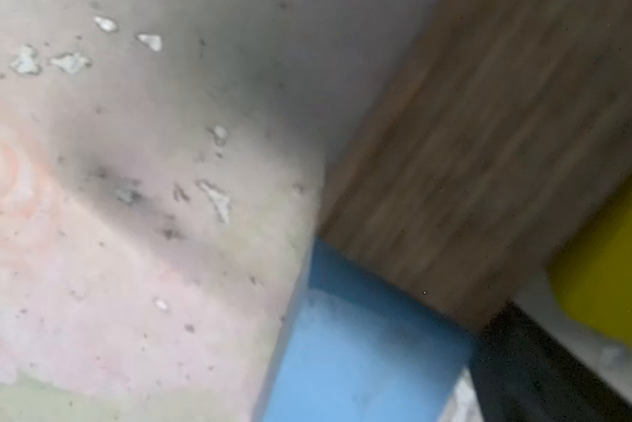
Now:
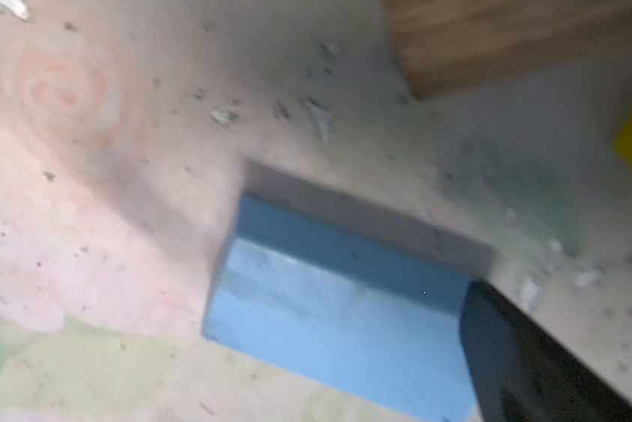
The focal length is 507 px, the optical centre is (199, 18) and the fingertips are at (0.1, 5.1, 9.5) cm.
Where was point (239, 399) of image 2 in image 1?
out of view
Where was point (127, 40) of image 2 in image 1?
[29, 120]
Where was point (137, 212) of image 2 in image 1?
[63, 281]
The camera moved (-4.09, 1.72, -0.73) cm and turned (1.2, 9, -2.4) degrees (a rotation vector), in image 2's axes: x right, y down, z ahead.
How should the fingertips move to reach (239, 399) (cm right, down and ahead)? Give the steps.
In image 1: out of view, so can't triangulate
Depth ≈ 13.7 cm
Right of the camera ≈ 1.1 cm
Down from the camera ≈ 9.6 cm
From the fingertips = (right, down, depth) - fingertips = (1.1, 9.6, 13.7) - (0.1, 5.1, 9.5) = (1.0, 4.5, 4.2) cm
Between the fingers? no
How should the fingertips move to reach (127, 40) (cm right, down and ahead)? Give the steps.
In image 1: (29, 120)
Lens distortion: small
With the camera's turn undone = (29, 120) rotated by (-1.2, -9, 2.4) degrees = (-71, 129)
Parallax in x = -71 - 127 = -198 px
Pixels from centre = -71 - 199 = -270 px
Depth = (focal length × move right - pixels from centre × move ahead) / parallax = (507 × (-4.09) - (-270) × (-0.73)) / (-198) = (-2073.63 - 197.1) / (-198) = -2270.73 / (-198) = 11.5 cm
Right of the camera = (x - centre x) × depth / focal length = (127 - 199) × 11.5 / 507 = -1.6 cm
Down from the camera = (y - centre y) × depth / focal length = (40 - 18) × 11.5 / 507 = 0.5 cm
From the fingertips = (right, down, depth) - fingertips = (-1.6, 0.5, 11.5) - (0.1, 5.1, 9.5) = (-1.7, -4.6, 2.0) cm
Between the fingers? no
